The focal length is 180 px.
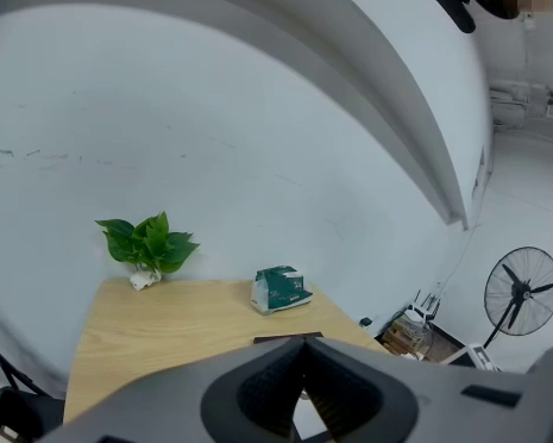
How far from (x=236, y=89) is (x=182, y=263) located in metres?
0.421

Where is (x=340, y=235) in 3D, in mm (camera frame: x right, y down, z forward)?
(250, 50, 669)

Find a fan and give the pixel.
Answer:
(521,289)

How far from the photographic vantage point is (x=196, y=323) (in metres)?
0.315

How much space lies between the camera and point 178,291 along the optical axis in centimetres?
39.5

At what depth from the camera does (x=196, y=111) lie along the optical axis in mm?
368

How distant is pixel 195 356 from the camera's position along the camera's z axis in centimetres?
24.0

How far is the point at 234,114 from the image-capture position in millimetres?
405

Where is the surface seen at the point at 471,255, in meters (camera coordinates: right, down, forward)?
(2.623, 0.365, 1.568)

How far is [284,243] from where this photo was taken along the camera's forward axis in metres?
0.563

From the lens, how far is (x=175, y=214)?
0.407 meters

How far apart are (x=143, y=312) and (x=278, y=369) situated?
1.203 feet

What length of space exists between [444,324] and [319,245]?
9.133 ft

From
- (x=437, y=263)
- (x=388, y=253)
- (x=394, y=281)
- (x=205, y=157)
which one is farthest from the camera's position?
(x=437, y=263)

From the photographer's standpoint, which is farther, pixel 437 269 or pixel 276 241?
pixel 437 269

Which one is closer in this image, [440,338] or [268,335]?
[268,335]

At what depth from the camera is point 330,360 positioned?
0.228 ft

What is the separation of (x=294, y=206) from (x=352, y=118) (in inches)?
14.41
